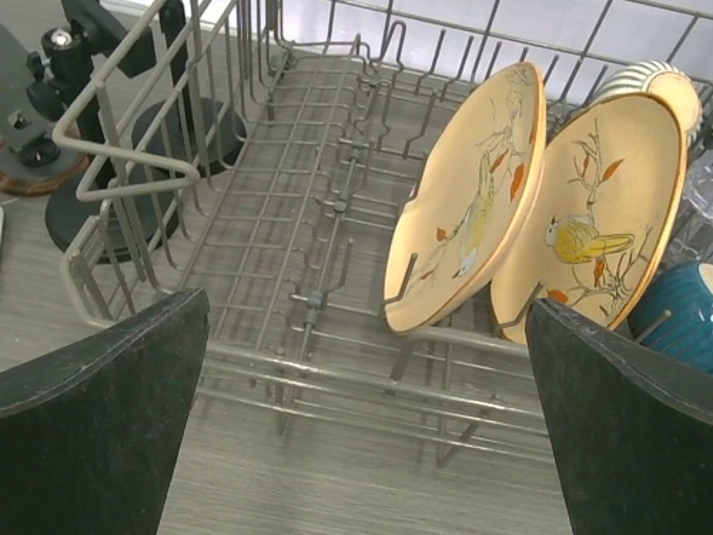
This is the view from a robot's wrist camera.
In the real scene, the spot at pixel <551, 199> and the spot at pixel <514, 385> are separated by 15.5 cm, point to point.
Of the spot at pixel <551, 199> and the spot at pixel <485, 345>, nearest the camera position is the spot at pixel <485, 345>.
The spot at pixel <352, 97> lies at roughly 62.8 cm from the camera.
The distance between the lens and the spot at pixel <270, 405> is 32.5 cm.
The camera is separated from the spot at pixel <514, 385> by 44.9 cm.
